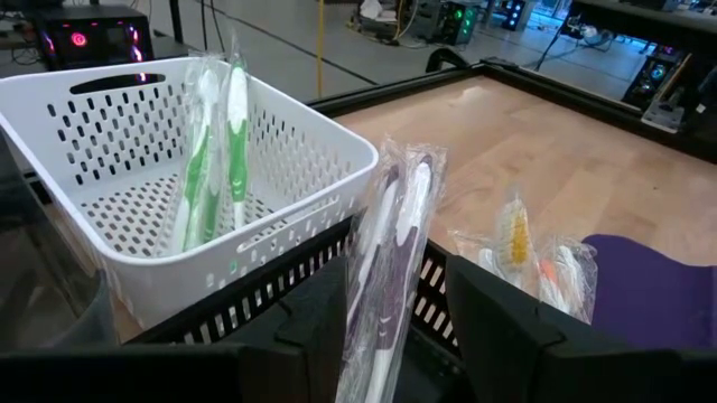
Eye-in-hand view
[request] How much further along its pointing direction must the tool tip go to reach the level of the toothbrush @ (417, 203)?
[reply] Around 0.083 m.
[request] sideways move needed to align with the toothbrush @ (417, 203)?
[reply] Right: 0.019 m.
